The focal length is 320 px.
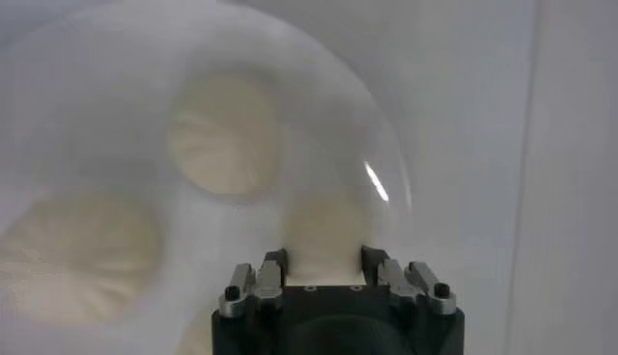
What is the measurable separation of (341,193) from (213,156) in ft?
0.36

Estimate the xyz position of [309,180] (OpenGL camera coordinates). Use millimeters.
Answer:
(-3, 0, -266)

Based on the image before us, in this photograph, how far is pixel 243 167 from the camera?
0.808ft

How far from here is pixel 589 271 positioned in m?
0.39

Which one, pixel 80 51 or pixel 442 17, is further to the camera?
pixel 442 17

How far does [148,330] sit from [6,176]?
133mm

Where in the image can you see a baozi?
(323, 227)

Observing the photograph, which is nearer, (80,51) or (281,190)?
(80,51)

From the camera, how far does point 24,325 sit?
0.20 meters

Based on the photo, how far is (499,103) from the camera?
354mm

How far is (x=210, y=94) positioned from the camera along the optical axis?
9.14 inches

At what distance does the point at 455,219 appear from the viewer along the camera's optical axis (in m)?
0.34

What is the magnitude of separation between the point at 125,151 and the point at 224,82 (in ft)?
0.27

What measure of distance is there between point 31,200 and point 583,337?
22.56 inches

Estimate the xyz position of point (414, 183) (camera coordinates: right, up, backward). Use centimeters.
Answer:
(10.0, -0.2, -31.4)

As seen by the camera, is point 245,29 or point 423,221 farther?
point 423,221

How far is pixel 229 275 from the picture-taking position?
9.73 inches

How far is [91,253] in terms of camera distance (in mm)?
199
